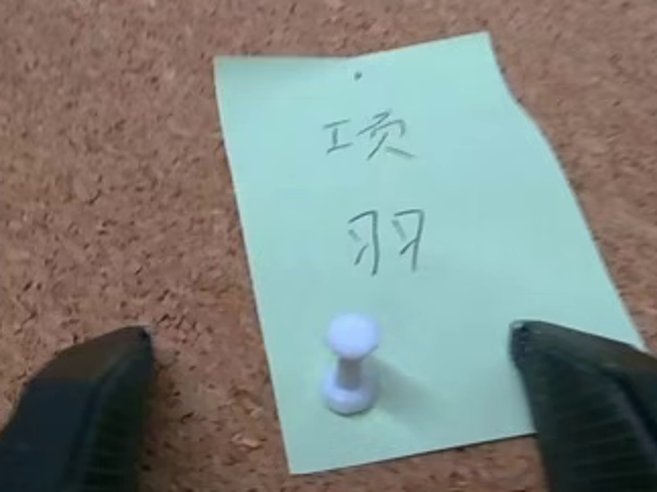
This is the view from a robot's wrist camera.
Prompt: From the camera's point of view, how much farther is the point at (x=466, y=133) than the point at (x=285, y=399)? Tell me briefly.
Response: Estimated 3.1 cm.

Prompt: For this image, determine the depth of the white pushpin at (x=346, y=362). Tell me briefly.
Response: The depth is 9.8 cm.

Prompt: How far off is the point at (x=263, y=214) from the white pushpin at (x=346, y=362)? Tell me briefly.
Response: About 3.2 cm, straight-line.

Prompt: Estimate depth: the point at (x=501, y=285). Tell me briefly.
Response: Somewhere near 11.6 cm.

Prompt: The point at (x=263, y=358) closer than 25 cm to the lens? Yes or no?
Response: yes

